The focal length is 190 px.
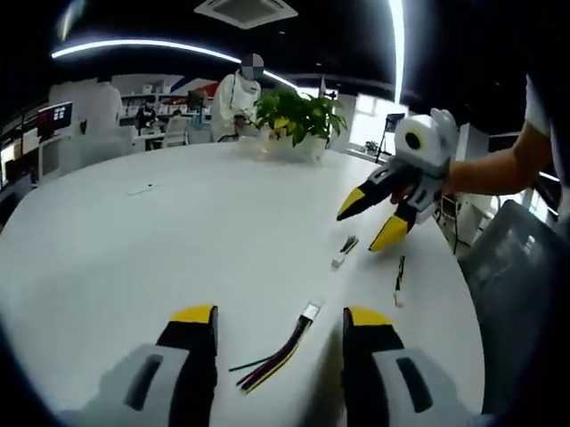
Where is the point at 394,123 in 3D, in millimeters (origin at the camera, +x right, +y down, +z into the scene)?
(1799, -1572, 2327)

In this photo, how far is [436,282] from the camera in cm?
17.6

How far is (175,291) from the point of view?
0.417 ft

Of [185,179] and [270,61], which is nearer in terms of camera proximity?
[185,179]

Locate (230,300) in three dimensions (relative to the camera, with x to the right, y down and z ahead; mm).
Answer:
(-41, 61, 133)

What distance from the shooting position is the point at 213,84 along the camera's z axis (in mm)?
4439

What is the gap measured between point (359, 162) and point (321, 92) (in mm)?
1181

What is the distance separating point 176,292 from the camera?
0.127m

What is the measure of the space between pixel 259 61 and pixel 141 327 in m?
1.853

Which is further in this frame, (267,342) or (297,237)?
(297,237)

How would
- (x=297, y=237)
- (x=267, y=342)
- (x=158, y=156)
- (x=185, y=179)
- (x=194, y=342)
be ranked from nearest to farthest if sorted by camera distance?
(x=194, y=342) < (x=267, y=342) < (x=297, y=237) < (x=185, y=179) < (x=158, y=156)

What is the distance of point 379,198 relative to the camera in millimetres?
225

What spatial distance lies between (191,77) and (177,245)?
6.473 meters

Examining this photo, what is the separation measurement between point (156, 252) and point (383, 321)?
204 mm

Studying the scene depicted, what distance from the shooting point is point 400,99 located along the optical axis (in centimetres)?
364.3

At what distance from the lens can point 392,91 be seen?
139.70 inches

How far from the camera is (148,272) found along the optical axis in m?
0.135

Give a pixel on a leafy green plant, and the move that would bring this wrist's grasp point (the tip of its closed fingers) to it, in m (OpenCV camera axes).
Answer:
(298,114), offset (0.061, -0.443, 0.488)

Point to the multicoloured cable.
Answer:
[280, 353]

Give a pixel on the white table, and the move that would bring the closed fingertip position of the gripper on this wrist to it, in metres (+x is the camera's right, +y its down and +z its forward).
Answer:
(160, 240), offset (-0.134, -0.029, 0.055)
